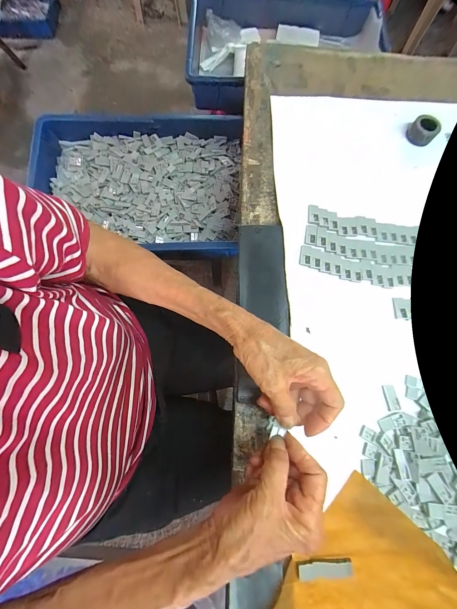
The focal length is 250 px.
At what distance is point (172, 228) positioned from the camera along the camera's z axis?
45.9 cm

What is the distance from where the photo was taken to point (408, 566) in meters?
0.246

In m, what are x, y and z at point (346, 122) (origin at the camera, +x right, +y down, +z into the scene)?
(0.196, -0.302, 0.411)

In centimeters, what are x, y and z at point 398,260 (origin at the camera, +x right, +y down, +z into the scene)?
(22.3, -5.8, 32.5)

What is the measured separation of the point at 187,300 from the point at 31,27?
273.3 centimetres

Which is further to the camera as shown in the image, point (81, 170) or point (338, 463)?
point (81, 170)

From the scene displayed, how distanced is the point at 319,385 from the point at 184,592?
7.18 inches

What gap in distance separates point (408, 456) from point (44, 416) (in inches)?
13.67

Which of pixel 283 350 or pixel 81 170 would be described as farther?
pixel 81 170

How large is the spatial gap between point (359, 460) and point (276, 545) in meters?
0.135

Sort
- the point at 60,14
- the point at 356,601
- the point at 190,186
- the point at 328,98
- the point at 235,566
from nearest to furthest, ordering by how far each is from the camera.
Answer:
the point at 235,566 → the point at 356,601 → the point at 328,98 → the point at 190,186 → the point at 60,14

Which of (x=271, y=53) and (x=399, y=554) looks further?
(x=271, y=53)

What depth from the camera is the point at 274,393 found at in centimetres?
20.3

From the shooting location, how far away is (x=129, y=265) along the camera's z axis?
252 mm

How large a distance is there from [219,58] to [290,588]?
0.906 meters

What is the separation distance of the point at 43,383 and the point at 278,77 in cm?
51.3

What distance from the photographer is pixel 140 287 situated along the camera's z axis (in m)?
0.251

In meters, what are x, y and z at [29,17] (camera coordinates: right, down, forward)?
(-1.359, -1.956, 1.692)

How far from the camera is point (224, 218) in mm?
469

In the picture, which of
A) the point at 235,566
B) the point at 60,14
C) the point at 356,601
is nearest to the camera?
the point at 235,566

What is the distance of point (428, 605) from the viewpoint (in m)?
0.241

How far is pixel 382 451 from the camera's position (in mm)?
265

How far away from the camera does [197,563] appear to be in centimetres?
18.9
